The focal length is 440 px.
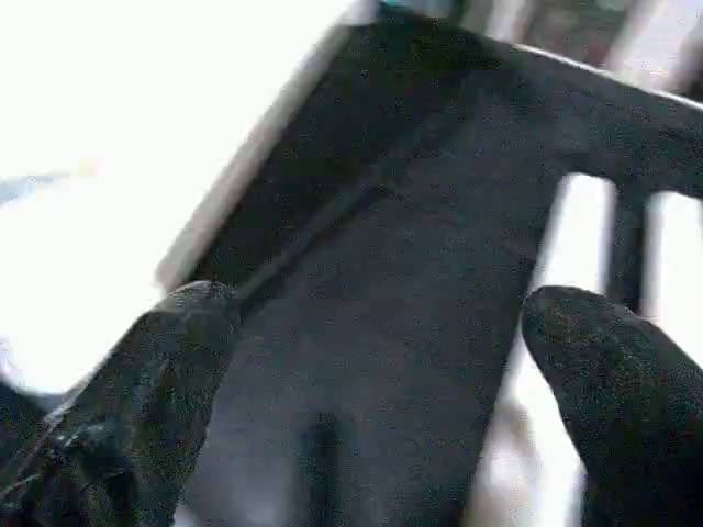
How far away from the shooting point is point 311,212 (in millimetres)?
288

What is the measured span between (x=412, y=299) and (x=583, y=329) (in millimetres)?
164

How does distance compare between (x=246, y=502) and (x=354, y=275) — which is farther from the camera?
(x=354, y=275)

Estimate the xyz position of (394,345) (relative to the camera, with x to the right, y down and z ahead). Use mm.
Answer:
(22, 39, 223)

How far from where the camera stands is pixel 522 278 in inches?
10.25

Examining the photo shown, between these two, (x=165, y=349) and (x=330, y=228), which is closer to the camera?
(x=165, y=349)

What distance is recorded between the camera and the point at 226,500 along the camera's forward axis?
168mm

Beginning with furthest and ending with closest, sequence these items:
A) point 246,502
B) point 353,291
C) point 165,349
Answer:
point 353,291, point 246,502, point 165,349

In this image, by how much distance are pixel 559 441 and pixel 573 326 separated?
104 mm

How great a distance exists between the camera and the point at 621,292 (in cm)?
25.7

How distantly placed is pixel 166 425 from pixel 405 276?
0.201 m

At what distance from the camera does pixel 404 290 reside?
249 mm

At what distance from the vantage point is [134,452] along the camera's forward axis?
5.8 cm

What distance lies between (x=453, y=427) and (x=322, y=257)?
0.121 metres

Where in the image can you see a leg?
(577, 231)

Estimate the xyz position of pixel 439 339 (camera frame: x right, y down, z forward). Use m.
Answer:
(0.046, 0.037, 0.227)

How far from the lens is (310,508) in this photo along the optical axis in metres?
0.167

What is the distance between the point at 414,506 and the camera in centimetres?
17.0
